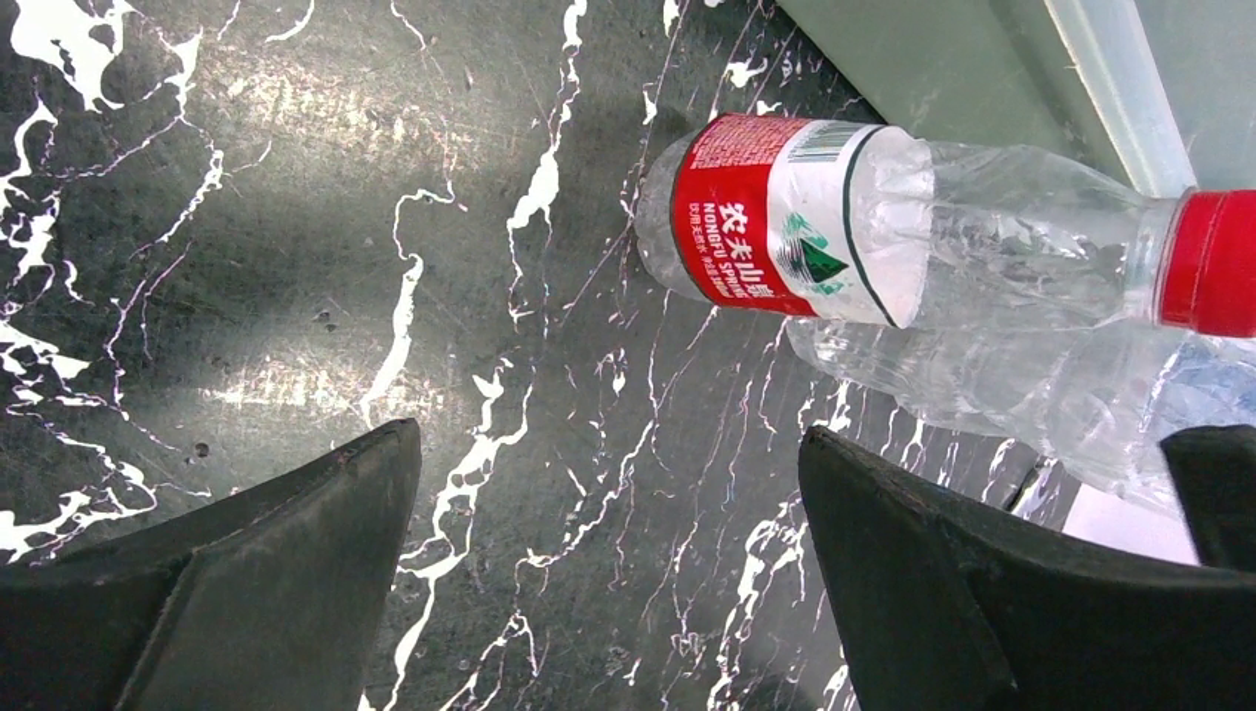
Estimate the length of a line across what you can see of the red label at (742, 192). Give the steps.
Physical size ≈ 6.3 cm
Opposite edges: (741, 116), (744, 307)
Size in the image = √((744 - 741)² + (307 - 116)²) = 191 px
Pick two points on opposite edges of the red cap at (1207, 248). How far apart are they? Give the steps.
Physical size ≈ 3.0 cm
Opposite edges: (1207, 193), (1207, 334)
Size in the image = 334 - 193 = 141 px
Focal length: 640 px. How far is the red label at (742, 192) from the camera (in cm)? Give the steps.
Depth = focal length × physical size / size in the image = 640 × 6.3 / 191 = 21.1 cm
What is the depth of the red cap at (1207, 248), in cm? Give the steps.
Depth = focal length × physical size / size in the image = 640 × 3.0 / 141 = 13.6 cm
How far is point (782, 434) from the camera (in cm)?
33.7
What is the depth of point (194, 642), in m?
0.071
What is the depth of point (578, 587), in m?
0.284
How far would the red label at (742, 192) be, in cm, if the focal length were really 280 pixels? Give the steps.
Depth = focal length × physical size / size in the image = 280 × 6.3 / 191 = 9.2 cm
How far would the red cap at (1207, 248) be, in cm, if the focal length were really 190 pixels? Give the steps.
Depth = focal length × physical size / size in the image = 190 × 3.0 / 141 = 4.0 cm
